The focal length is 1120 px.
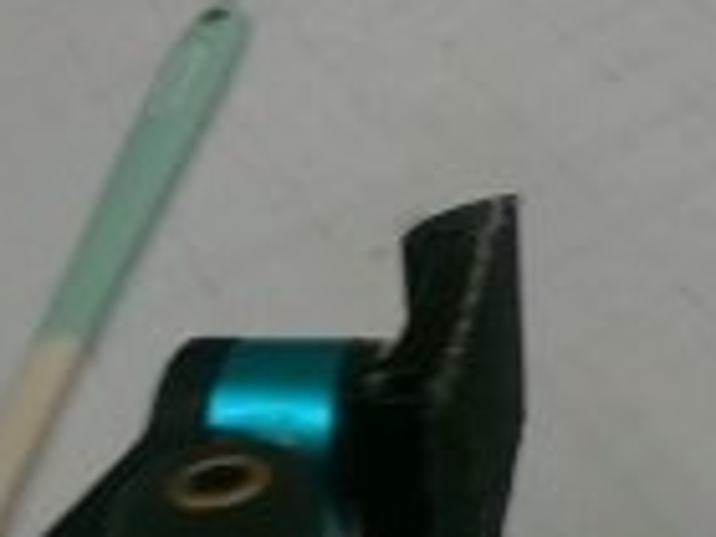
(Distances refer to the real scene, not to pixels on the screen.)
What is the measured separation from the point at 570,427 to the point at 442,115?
0.296 ft

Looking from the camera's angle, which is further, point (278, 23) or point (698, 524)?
point (278, 23)

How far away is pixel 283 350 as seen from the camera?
0.09 meters

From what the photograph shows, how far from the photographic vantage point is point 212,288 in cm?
23.0

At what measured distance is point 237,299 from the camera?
226 mm

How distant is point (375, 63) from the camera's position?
26.7 centimetres

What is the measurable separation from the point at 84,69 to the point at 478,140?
0.11 m

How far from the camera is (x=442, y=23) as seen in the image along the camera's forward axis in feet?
0.89

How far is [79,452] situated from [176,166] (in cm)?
7.3

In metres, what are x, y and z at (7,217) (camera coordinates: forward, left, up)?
(0.264, 0.073, 0.011)

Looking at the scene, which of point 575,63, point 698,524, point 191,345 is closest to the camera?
point 191,345

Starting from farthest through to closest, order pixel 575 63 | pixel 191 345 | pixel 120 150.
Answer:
pixel 120 150 → pixel 575 63 → pixel 191 345

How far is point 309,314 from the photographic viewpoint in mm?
217

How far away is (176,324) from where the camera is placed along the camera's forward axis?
0.23 m

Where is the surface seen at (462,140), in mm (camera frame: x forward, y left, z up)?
(239, -23, 27)

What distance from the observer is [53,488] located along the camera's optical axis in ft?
0.68

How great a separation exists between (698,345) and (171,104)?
14.3cm

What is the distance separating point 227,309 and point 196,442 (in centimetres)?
15.0

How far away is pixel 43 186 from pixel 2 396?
60 mm

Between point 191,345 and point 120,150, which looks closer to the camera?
point 191,345

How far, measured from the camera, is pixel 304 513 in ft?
0.22

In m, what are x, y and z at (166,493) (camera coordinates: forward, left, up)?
(0.070, 0.011, -0.013)
